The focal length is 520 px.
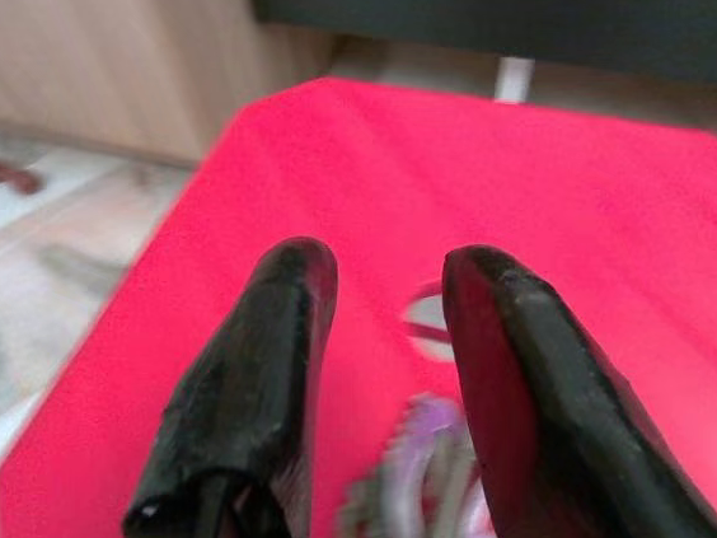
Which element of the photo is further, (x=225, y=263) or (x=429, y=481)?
(x=225, y=263)

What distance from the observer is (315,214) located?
222mm

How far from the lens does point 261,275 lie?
77 mm

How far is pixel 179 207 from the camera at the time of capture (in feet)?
0.76

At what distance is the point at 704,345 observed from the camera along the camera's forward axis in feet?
0.56

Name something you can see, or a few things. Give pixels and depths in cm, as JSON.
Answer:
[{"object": "keys", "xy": [423, 500], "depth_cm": 14.6}]

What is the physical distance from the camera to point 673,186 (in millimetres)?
215

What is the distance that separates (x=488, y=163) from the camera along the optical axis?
231 mm

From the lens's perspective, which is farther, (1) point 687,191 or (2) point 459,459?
(1) point 687,191

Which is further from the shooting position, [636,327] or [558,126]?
[558,126]

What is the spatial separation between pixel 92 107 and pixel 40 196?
24.4 cm

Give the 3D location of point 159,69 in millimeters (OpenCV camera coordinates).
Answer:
(-251, -251, 647)

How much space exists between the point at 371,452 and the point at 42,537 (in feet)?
0.33

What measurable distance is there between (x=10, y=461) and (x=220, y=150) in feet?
0.50

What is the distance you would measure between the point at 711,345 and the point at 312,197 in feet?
0.53

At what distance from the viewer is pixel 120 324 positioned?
0.20 m

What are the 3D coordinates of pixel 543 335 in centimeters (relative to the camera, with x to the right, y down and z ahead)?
(2.3, 0.8, 6.3)

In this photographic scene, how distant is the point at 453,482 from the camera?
0.15m
